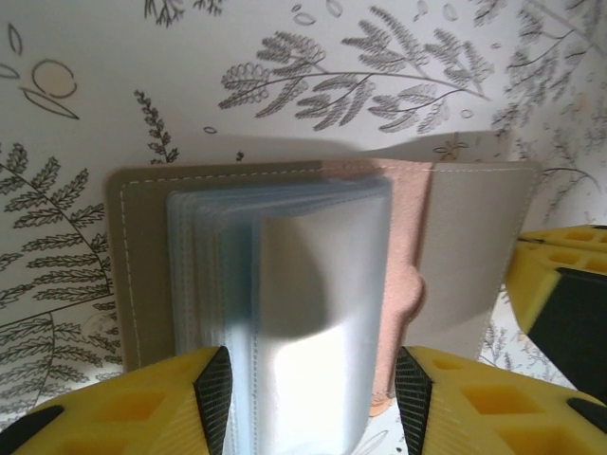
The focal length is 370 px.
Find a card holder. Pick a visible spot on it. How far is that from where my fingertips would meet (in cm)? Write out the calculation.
Where the fingertips would meet: at (313, 363), depth: about 9.4 cm
Card holder: at (279, 264), depth: about 9.3 cm
Forward = object depth - fingertip depth = 9.3 - 9.4 = -0.1 cm
Right of the fingertips: about -0.9 cm
Down from the fingertips: about -2.5 cm
Distance = sqrt(forward^2 + right^2 + down^2) = sqrt((-0.1)^2 + (-0.9)^2 + (-2.5)^2) = 2.7 cm
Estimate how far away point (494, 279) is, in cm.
16.7
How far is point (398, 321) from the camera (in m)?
0.149
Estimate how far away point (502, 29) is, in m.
0.140
